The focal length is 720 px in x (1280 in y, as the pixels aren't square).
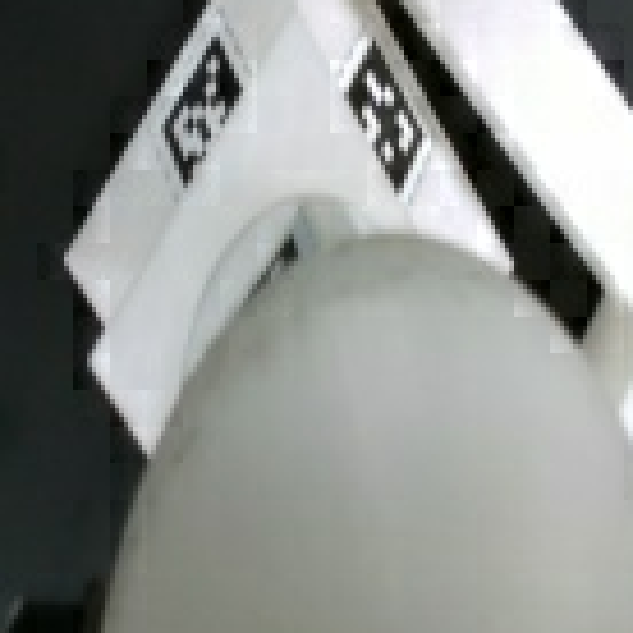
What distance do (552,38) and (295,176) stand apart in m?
0.07

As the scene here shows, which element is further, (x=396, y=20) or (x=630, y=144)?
(x=396, y=20)

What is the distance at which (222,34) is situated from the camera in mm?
185

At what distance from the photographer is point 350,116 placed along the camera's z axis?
0.605 ft

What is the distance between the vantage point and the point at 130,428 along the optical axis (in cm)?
19.2

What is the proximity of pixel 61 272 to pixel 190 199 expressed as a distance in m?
0.04

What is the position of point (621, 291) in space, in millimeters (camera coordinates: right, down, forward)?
(74, -3, 174)

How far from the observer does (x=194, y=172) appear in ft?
0.61

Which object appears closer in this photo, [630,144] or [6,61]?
[630,144]

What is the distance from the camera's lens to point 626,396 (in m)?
0.18

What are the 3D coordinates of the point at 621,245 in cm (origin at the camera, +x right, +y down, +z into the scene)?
(7.3, -1.0, 17.0)

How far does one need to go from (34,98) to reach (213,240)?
0.05 m

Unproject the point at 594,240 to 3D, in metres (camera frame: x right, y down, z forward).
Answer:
(0.066, -0.010, 0.170)

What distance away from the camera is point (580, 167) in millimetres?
168

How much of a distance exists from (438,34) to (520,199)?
0.05 meters

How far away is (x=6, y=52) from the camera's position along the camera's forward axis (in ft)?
0.63

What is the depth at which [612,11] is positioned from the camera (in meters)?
0.19

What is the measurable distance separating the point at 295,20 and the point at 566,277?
0.09 meters

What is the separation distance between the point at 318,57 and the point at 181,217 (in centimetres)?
4.2

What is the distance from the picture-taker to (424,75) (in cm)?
19.2
